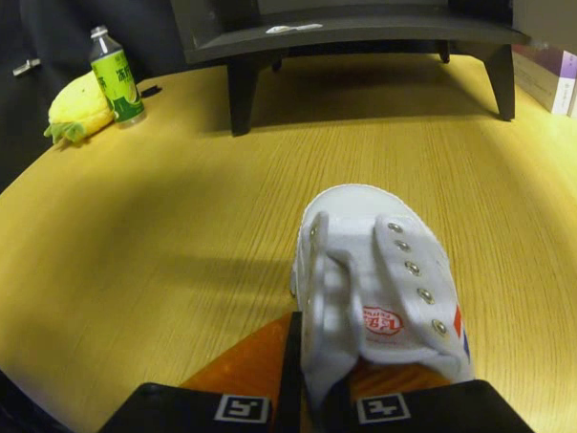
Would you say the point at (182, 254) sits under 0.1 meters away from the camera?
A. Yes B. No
B. No
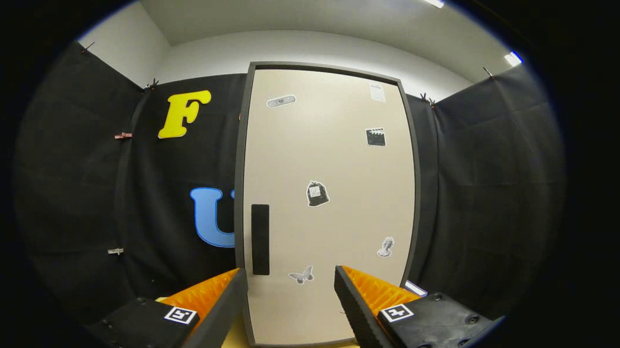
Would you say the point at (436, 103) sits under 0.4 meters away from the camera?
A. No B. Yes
A. No
